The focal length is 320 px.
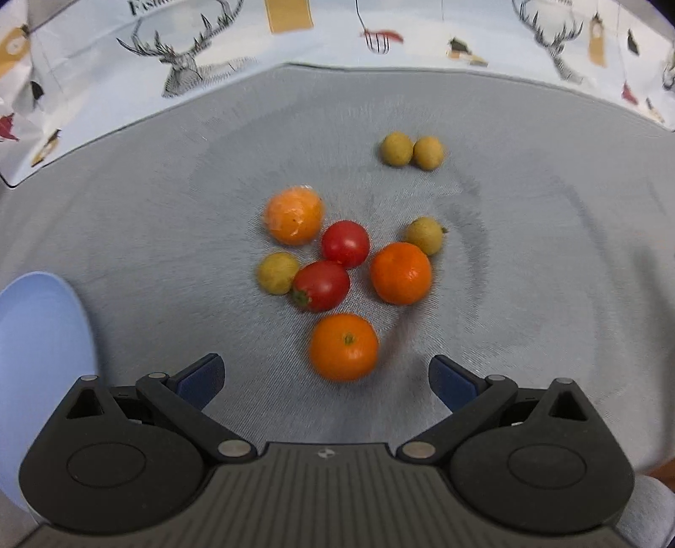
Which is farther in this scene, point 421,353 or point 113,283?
point 113,283

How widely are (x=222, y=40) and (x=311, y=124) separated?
0.247 m

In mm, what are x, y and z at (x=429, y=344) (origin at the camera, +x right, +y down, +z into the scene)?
(59, 36, 173)

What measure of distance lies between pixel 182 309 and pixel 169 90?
0.962 feet

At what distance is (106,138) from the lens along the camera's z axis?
0.871 feet

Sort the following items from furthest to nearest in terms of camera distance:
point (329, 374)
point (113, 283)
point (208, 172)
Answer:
point (208, 172) → point (113, 283) → point (329, 374)

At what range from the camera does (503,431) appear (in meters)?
0.061

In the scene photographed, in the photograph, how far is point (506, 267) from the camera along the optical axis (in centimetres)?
19.2

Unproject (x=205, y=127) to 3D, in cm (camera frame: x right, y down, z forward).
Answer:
(-11.7, -14.7, 25.5)

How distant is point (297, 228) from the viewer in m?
0.188

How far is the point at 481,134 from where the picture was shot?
0.248 meters

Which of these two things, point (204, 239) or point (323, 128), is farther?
point (323, 128)

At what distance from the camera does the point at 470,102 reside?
0.270 metres

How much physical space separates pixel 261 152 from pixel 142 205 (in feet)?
0.358

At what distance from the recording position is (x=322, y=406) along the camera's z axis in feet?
0.527

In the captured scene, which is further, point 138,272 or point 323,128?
point 323,128

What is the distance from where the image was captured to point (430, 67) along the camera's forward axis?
297 millimetres

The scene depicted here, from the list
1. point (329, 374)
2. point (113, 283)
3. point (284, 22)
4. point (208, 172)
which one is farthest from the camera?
point (284, 22)

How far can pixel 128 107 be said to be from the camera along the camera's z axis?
0.949 feet

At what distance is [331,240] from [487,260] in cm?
10.8

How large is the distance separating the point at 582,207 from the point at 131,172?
42.6 cm

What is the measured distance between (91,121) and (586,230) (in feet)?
1.909

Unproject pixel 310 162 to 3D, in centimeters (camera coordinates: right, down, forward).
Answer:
(-1.4, -9.4, 23.2)
